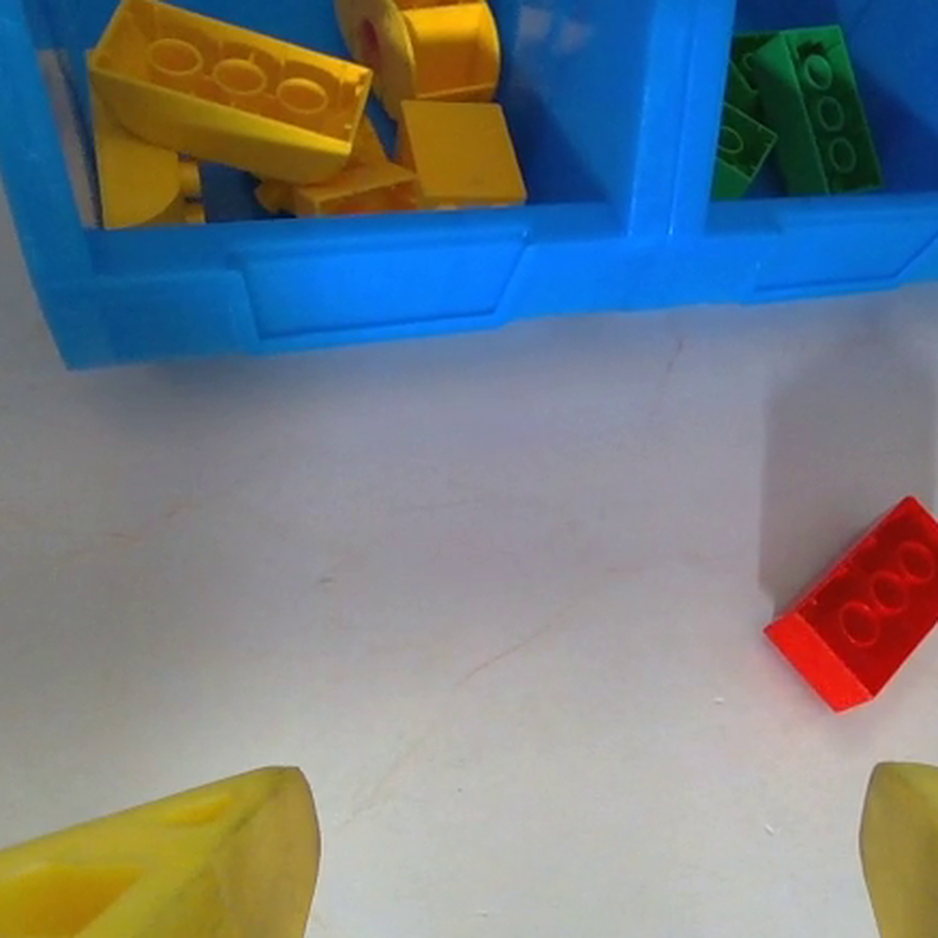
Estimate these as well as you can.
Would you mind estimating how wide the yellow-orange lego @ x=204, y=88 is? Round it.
~4 cm
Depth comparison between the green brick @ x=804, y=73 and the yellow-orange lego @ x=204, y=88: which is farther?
the green brick
